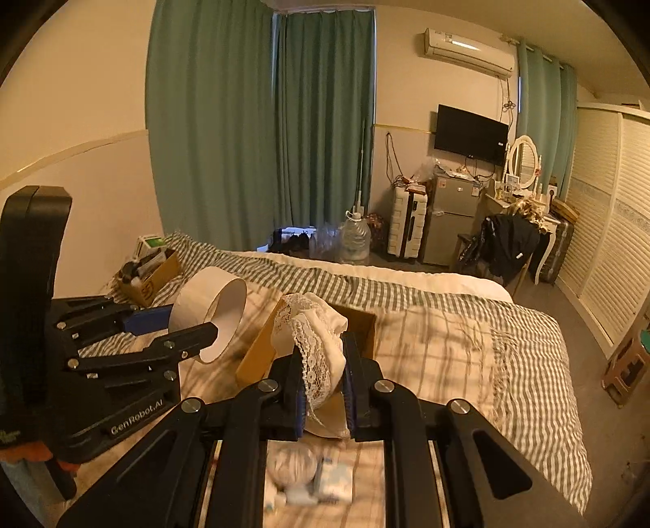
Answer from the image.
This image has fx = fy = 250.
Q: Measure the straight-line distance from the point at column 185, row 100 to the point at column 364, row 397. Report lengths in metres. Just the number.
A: 1.434
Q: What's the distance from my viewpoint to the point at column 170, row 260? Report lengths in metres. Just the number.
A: 0.708
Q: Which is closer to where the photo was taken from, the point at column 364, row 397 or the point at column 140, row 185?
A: point at column 364, row 397
